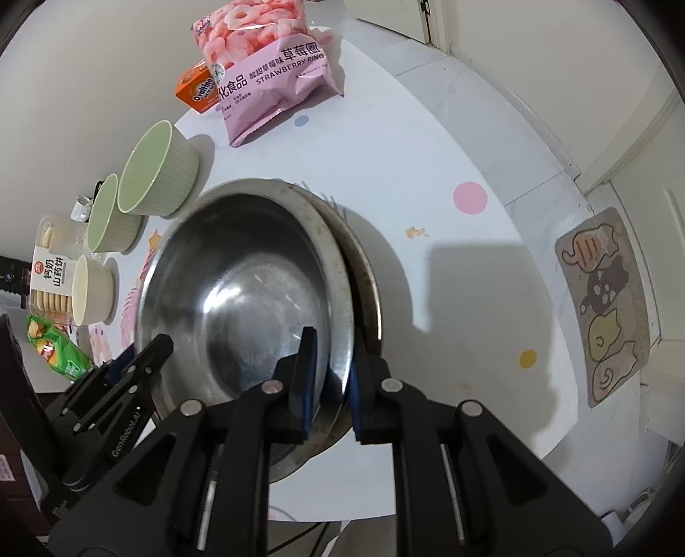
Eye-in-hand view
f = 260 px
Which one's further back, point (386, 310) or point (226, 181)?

point (226, 181)

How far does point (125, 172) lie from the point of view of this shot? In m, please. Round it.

approximately 0.25 meters

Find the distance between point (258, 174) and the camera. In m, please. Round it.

approximately 0.23 meters

